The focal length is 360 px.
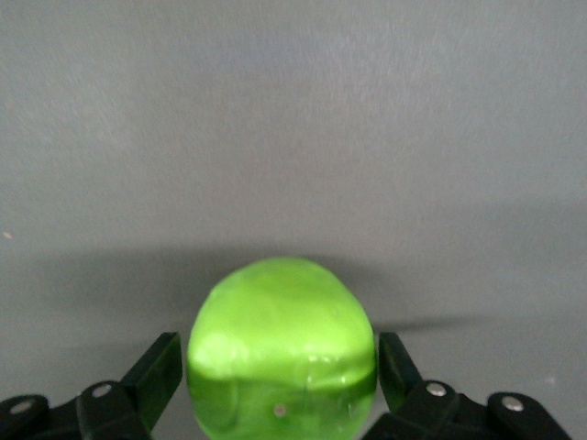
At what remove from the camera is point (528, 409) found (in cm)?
9.4

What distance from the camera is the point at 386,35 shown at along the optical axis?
16.6 centimetres

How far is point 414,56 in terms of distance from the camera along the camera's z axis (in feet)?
0.548

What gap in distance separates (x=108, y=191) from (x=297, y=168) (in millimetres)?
94

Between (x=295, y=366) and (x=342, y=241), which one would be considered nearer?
(x=295, y=366)

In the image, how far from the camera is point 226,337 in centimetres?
11.9

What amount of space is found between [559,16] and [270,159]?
0.151 m

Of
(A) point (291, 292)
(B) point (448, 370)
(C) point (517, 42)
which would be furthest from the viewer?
(B) point (448, 370)

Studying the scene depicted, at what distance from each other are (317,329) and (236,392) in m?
0.034

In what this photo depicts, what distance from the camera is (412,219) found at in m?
0.178

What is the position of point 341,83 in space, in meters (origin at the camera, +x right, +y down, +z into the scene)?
(0.022, -0.066, 0.169)

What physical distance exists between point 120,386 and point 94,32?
0.156 metres

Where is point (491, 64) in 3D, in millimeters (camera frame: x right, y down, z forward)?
(93, -75, 168)

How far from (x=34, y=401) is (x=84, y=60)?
146mm

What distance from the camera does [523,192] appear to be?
17.6cm

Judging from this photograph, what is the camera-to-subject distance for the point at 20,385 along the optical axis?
189mm

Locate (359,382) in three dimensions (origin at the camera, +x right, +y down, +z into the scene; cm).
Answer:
(2.2, 5.7, 12.4)

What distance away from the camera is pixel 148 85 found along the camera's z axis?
0.168 m

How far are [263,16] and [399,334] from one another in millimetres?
172

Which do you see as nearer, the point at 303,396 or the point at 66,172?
the point at 303,396

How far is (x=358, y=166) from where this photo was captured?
0.174 metres

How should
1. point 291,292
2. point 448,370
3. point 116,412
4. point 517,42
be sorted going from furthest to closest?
1. point 448,370
2. point 517,42
3. point 291,292
4. point 116,412

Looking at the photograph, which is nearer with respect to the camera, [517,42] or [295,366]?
[295,366]
